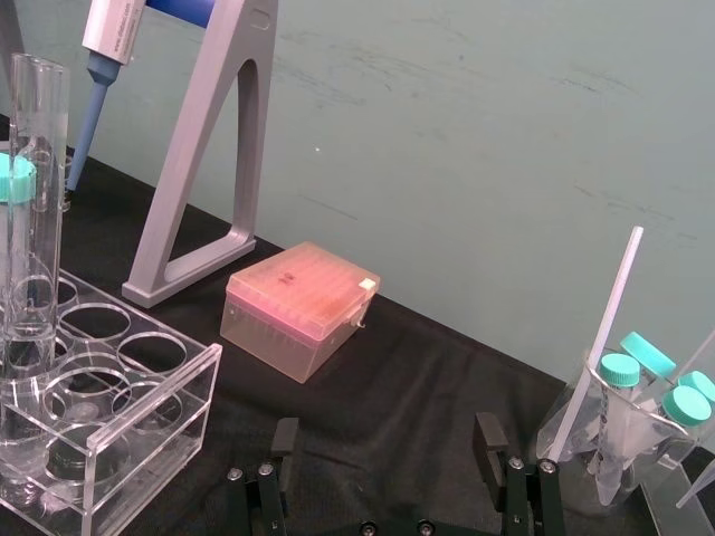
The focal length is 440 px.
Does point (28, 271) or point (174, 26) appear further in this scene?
point (174, 26)

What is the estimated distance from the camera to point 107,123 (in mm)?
868

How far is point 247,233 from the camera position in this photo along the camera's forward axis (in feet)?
1.52

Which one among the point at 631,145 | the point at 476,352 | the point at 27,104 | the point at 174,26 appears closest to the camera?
the point at 27,104

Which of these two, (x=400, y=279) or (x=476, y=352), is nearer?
(x=476, y=352)

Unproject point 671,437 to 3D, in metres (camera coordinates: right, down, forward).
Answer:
(0.187, 0.098, 0.263)

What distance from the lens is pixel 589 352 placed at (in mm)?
312

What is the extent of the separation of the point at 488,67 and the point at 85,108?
775mm

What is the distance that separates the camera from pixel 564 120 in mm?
623

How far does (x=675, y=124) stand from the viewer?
1.918ft

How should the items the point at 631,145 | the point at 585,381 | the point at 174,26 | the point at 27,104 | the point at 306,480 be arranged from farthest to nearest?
the point at 174,26 > the point at 631,145 > the point at 585,381 > the point at 306,480 > the point at 27,104

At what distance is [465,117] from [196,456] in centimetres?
59.2

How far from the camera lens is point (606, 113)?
1.985ft

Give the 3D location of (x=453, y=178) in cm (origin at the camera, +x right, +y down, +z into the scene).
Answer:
(14.5, -15.4, 69.8)

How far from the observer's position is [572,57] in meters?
0.60

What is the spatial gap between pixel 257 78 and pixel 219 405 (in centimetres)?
25.3

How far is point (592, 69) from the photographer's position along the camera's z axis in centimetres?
59.4

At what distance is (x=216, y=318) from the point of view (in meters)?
0.36

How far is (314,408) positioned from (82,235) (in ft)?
0.92

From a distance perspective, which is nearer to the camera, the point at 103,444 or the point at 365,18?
the point at 103,444

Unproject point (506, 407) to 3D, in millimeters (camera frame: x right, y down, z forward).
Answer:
(128, 117, 388)

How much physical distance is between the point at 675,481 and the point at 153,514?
386 millimetres

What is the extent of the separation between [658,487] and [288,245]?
656 mm
